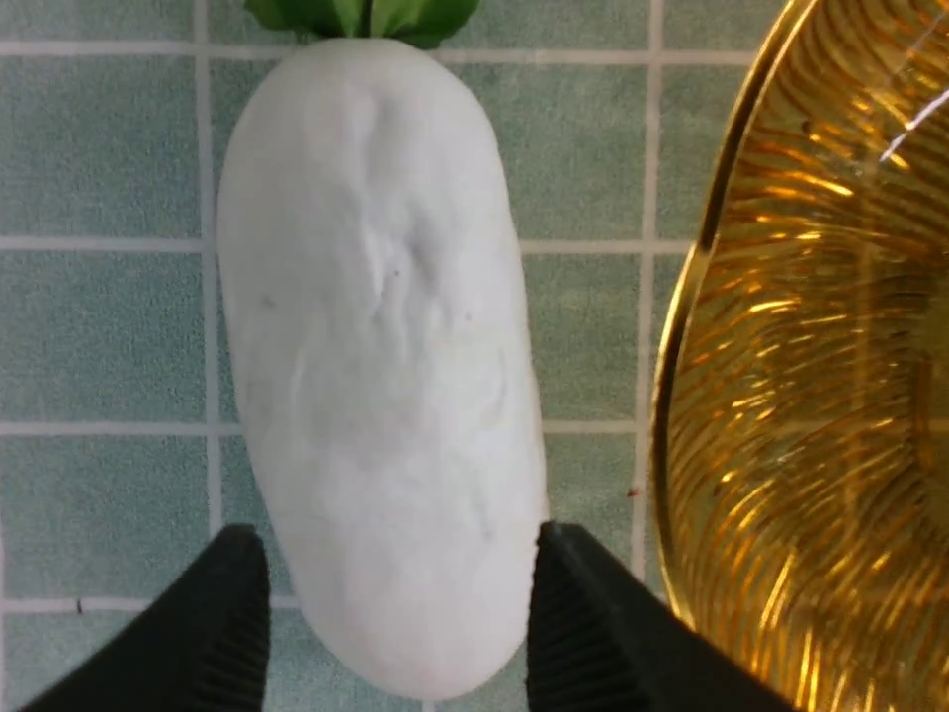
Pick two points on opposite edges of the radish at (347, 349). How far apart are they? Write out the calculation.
Physical size: about 5.1 cm
Edge pixels: (232, 364), (528, 327)
Apparent size = sqrt((528 - 232)^2 + (364 - 327)^2) = 298 px
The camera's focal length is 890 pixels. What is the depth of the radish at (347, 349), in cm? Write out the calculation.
Depth = focal length * physical size / apparent size = 890 * 5.1 / 298 = 15.2 cm
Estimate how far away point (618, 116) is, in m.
0.19
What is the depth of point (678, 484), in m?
0.18
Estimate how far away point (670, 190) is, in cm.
19.3
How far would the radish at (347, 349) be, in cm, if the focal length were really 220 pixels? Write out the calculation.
Depth = focal length * physical size / apparent size = 220 * 5.1 / 298 = 3.8 cm
